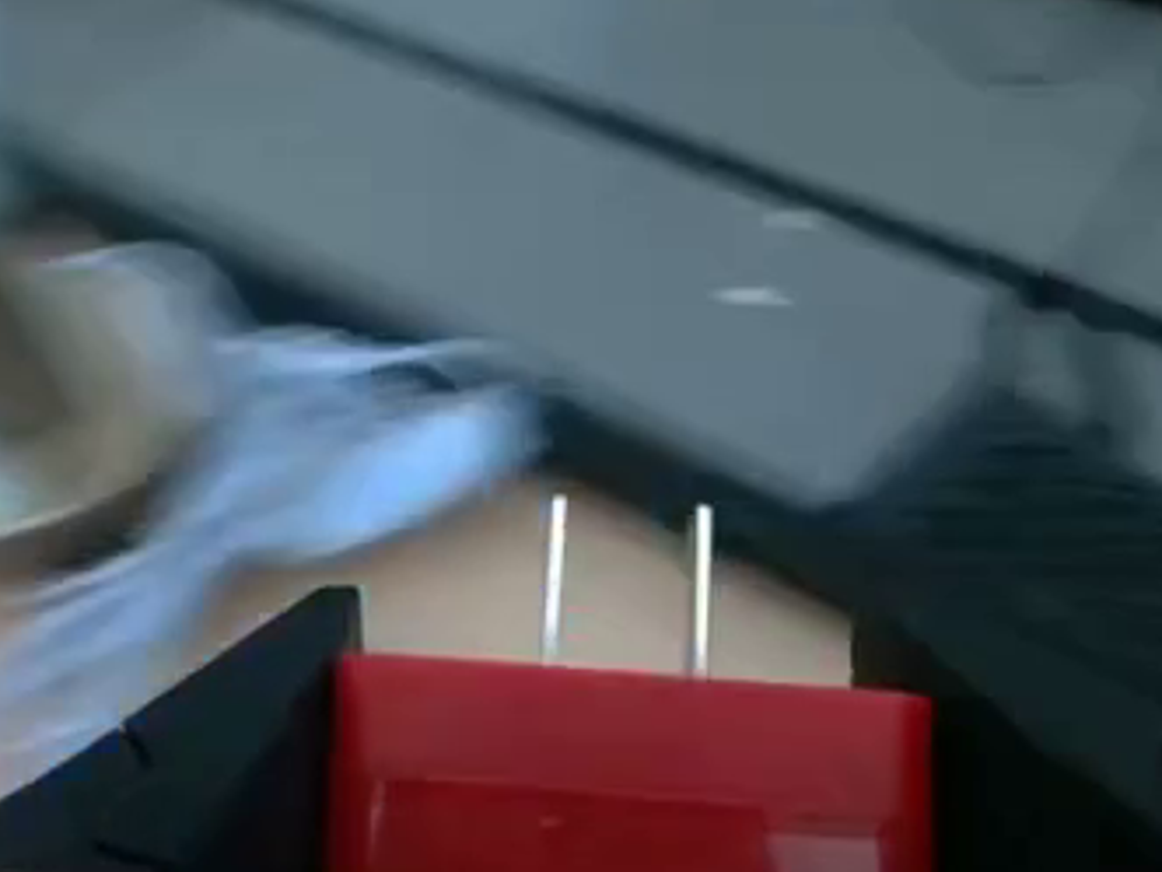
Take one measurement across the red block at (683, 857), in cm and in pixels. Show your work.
Real size ≈ 4.2 cm
Endpoints: (330, 857), (929, 857)
Size in pixels = 929 − 330 = 599 px
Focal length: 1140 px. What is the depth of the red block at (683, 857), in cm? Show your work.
Distance from the camera = focal length × real size / size in pixels = 1140 × 4.2 / 599 = 8.0 cm
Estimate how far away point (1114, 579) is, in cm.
29.9
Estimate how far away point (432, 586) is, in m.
0.290
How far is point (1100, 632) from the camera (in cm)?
26.9
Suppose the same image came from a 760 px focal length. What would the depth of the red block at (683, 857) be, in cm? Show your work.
Distance from the camera = focal length × real size / size in pixels = 760 × 4.2 / 599 = 5.3 cm
